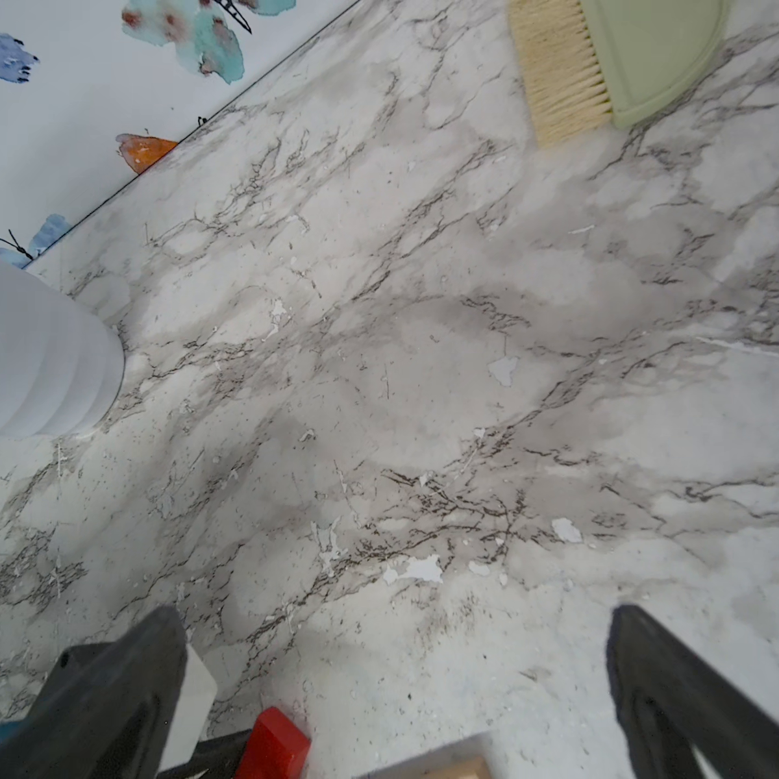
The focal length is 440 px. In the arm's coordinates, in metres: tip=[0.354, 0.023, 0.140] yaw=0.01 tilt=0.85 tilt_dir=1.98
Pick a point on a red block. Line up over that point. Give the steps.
Red block: pixel (274, 742)
Where the gripper would land: (498, 578)
Offset right in the picture ≈ -0.112 m
Offset up in the picture ≈ -0.075 m
Picture right, in the arm's axes = (cos(yaw), sin(yaw)) = (cos(0.01), sin(0.01)) = (1.000, 0.010)
Picture up, in the arm's axes = (-sin(yaw), cos(yaw)) = (-0.010, 1.000)
Move = offset right × picture right + offset up × picture up = -0.112 × (1.000, 0.010) + (-0.075) × (-0.010, 1.000) = (-0.111, -0.076) m
New position = tip + move = (0.354, 0.023) + (-0.111, -0.076) = (0.243, -0.053) m
Distance to move = √((-0.111)² + (-0.076)²) = 0.135 m
Lined up to begin with (within 0.02 m)? 0.135 ≥ 0.02, so no
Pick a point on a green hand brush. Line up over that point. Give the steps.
Green hand brush: pixel (612, 58)
Where the gripper would land: (498, 578)
Offset right in the picture ≈ 0.082 m
Offset up in the picture ≈ 0.253 m
Picture right, in the arm's axes = (cos(yaw), sin(yaw)) = (cos(0.01), sin(0.01)) = (1.000, 0.010)
Picture up, in the arm's axes = (-sin(yaw), cos(yaw)) = (-0.010, 1.000)
Move = offset right × picture right + offset up × picture up = 0.082 × (1.000, 0.010) + 0.253 × (-0.010, 1.000) = (0.079, 0.254) m
New position = tip + move = (0.354, 0.023) + (0.079, 0.254) = (0.433, 0.277) m
Distance to move = √(0.079² + 0.254²) = 0.266 m
Lined up to begin with (within 0.02 m)? 0.266 ≥ 0.02, so no
